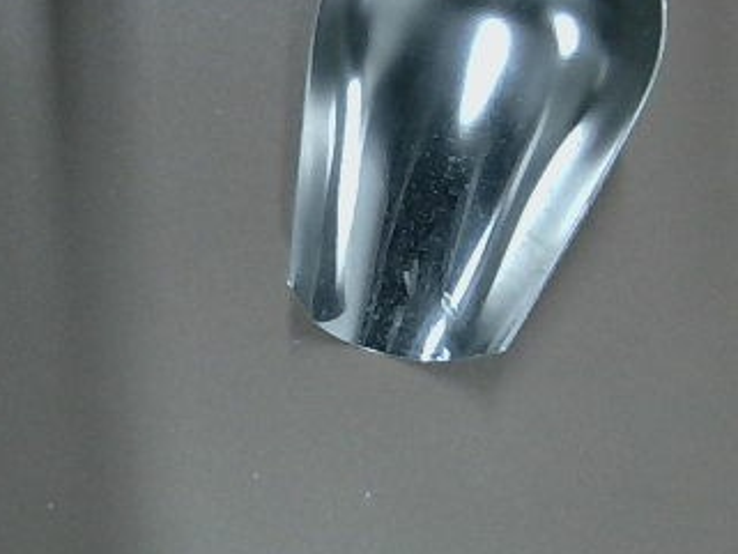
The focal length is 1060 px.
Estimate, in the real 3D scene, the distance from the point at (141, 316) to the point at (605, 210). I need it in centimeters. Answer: 15.1 centimeters.
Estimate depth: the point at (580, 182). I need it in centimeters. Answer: 32.0 centimeters.
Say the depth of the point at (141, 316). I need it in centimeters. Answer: 33.1 centimeters.
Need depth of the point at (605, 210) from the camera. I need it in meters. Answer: 0.349 meters.
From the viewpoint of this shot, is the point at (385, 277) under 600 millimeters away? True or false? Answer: True.
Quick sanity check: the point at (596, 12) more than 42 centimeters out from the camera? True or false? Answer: False.
